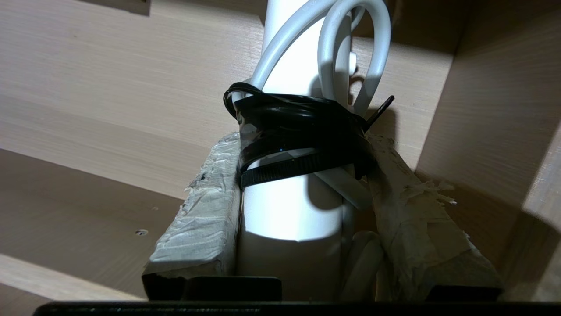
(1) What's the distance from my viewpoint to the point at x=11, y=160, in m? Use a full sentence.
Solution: Seen from the camera, the point at x=11, y=160 lies at a depth of 0.276 metres.
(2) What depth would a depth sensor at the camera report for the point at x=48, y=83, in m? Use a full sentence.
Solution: The point at x=48, y=83 has a depth from the camera of 0.273 metres.
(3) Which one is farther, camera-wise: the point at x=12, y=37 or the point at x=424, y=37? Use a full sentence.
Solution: Ranking the point at x=12, y=37 and the point at x=424, y=37 by depth, the farther comes out as the point at x=12, y=37.
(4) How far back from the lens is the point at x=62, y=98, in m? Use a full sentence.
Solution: From where the picture was taken, the point at x=62, y=98 is about 0.274 metres away.
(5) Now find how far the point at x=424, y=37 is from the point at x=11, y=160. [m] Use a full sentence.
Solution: The point at x=11, y=160 and the point at x=424, y=37 are 0.393 metres apart.
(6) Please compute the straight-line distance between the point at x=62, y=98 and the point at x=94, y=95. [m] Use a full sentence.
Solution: The Euclidean distance from the point at x=62, y=98 to the point at x=94, y=95 measures 0.036 metres.
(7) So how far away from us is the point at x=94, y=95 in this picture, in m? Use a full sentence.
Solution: The point at x=94, y=95 is at a depth of 0.268 metres.
